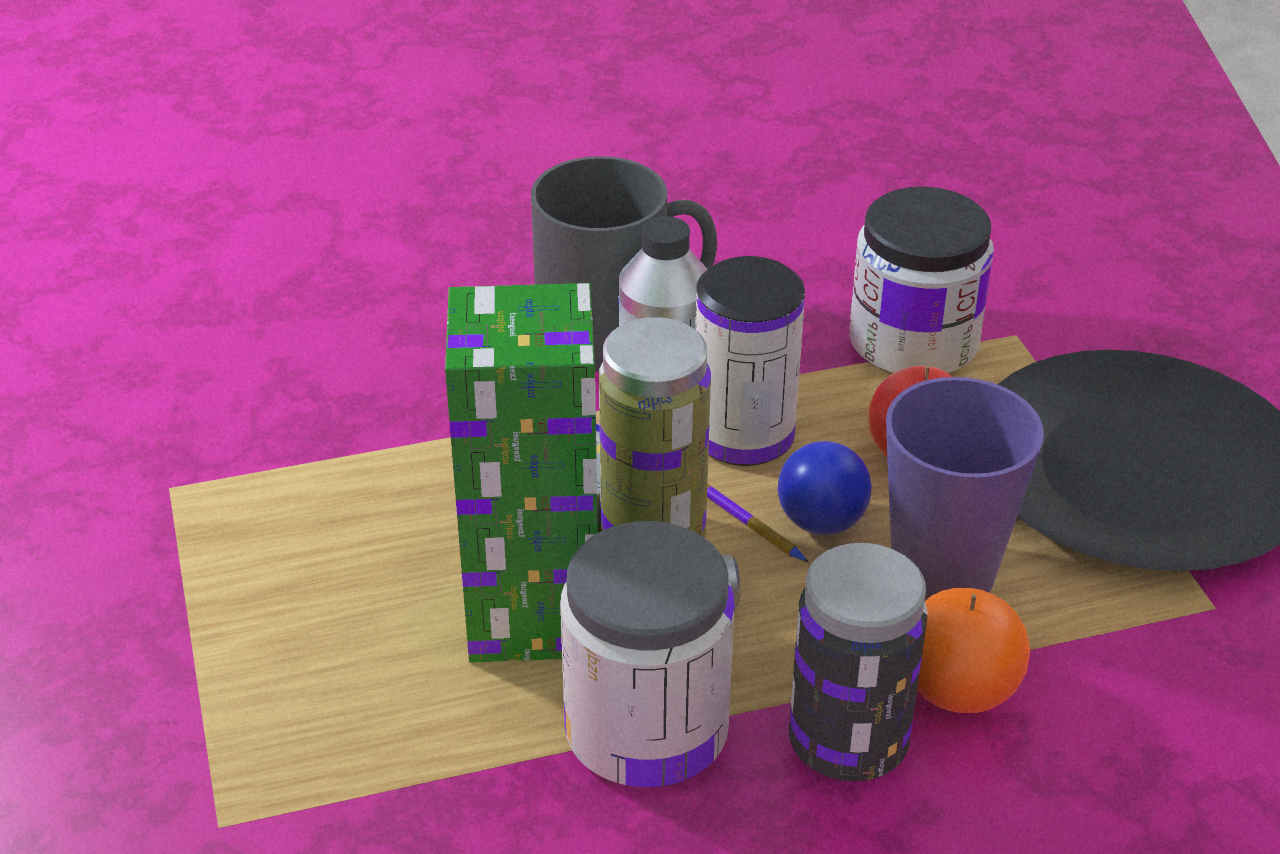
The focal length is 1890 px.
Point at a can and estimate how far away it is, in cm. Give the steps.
Position in the image: (751, 356)
Endpoints: (746, 465), (751, 256)
Size in pixels = √((751 - 746)² + (465 - 256)²) = 209 px
True size ≈ 13.3 cm
Distance from the camera = focal length · true size / size in pixels = 1890 · 13.3 / 209 = 120.3 cm
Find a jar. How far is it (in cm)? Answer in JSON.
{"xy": [857, 661], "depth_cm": 94.0}
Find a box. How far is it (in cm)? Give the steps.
Position in the image: (520, 457)
Endpoints: (454, 474), (596, 470)
Size in pixels = √((596 - 454)² + (474 - 470)²) = 142 px
True size ≈ 7.4 cm
Distance from the camera = focal length · true size / size in pixels = 1890 · 7.4 / 142 = 98.5 cm
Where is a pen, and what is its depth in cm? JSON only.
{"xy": [754, 523], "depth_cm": 115.1}
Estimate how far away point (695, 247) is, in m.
1.390
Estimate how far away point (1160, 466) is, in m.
1.197
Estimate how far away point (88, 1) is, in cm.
168.4
